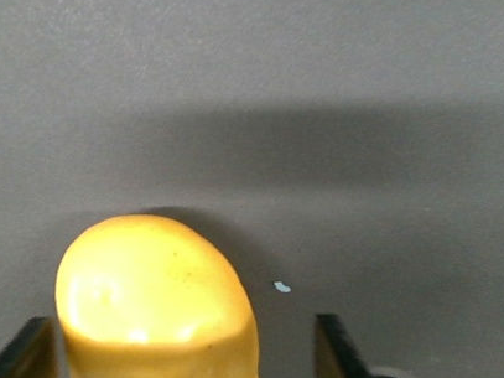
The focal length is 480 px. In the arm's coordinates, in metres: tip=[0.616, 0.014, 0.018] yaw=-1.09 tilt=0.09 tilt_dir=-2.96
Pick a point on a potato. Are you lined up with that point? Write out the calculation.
Potato: pixel (157, 343)
Spot straight below the gripper: (186, 350)
Offset right in the picture ≈ -0.005 m
Offset up in the picture ≈ 0.019 m
Picture right, in the arm's axes = (cos(yaw), sin(yaw)) = (cos(-1.09), sin(-1.09)) = (0.462, -0.887)
Picture up, in the arm's axes = (-sin(yaw), cos(yaw)) = (0.887, 0.462)
Move = offset right × picture right + offset up × picture up = -0.005 × (0.462, -0.887) + 0.019 × (0.887, 0.462) = (0.015, 0.013) m
Target = tip + move = (0.616, 0.014) + (0.015, 0.013) = (0.631, 0.027) m
Distance to move = √(0.015² + 0.013²) = 0.01985 m
Lined up (within 0.02 m)? 0.01985 < 0.02, so yes
